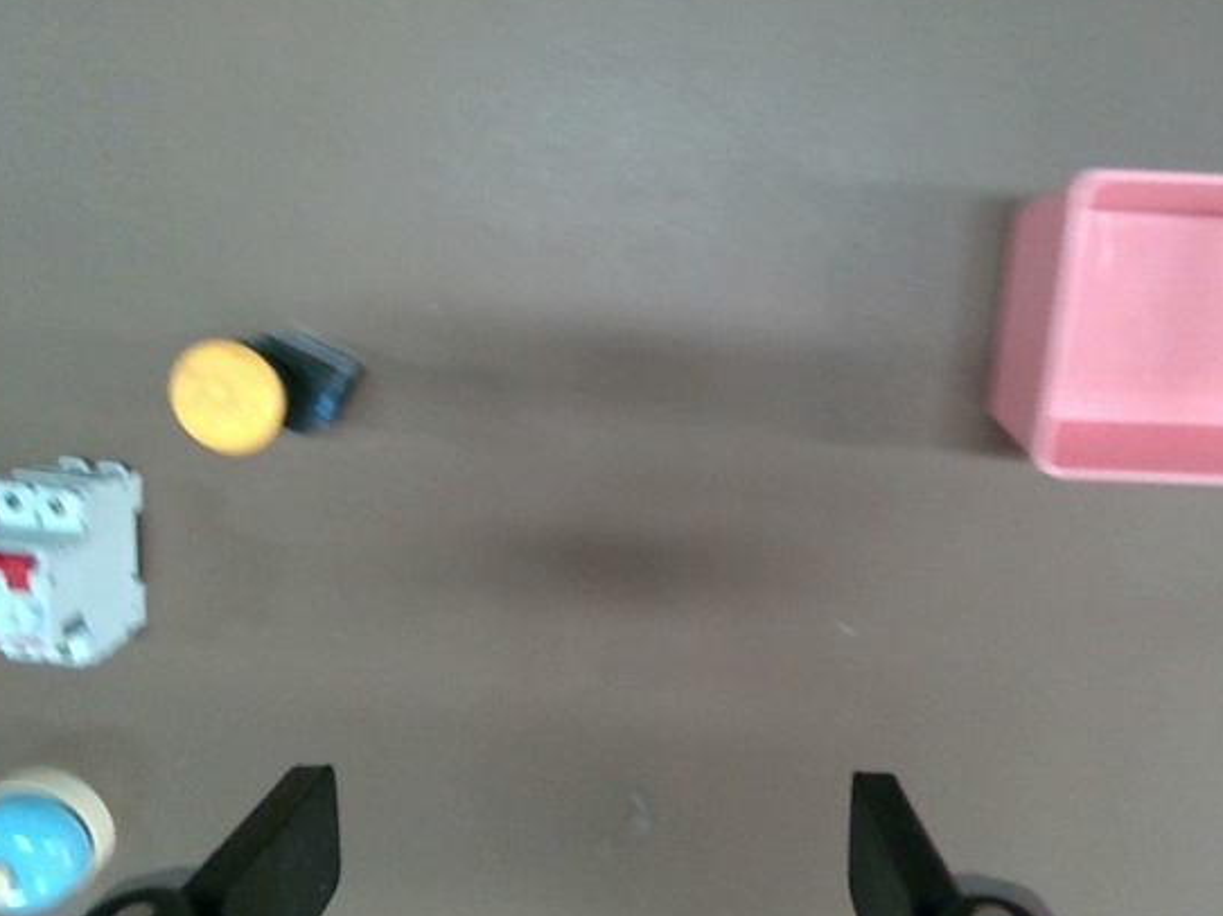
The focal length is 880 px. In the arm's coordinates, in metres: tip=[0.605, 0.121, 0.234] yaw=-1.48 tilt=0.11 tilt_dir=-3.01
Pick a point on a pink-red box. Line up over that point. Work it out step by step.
Pink-red box: at (1194, 326)
Going straight down, the gripper lands at: (628, 490)
Offset right in the picture ≈ 0.249 m
Offset up in the picture ≈ 0.072 m
Picture right, in the arm's axes = (cos(yaw), sin(yaw)) = (cos(-1.48), sin(-1.48)) = (0.091, -0.996)
Picture up, in the arm's axes = (-sin(yaw), cos(yaw)) = (0.996, 0.091)
Move = offset right × picture right + offset up × picture up = 0.249 × (0.091, -0.996) + 0.072 × (0.996, 0.091) = (0.094, -0.241) m
Goal = tip + move = (0.605, 0.121) + (0.094, -0.241) = (0.699, -0.120) m
Distance to move = √(0.094² + (-0.241)²) = 0.259 m
Lined up before the move (within 0.02 m)? 0.259 ≥ 0.02, so no
